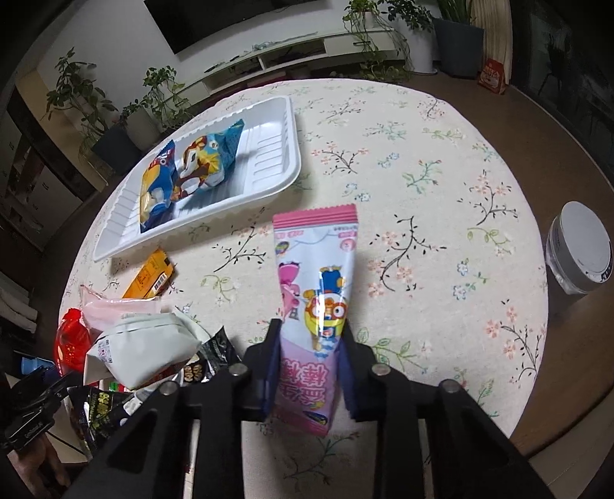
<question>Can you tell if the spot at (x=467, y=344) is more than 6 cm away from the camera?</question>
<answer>Yes.</answer>
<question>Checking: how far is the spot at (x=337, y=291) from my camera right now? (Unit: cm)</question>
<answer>10.1 cm.</answer>
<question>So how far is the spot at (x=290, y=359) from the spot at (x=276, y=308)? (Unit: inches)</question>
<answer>2.1 in.</answer>
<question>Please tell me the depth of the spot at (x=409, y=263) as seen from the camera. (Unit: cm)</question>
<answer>13.8 cm.</answer>
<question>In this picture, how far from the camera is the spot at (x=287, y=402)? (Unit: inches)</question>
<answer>4.0 in.</answer>
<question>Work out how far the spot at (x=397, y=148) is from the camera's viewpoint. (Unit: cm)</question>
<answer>18.9 cm.</answer>
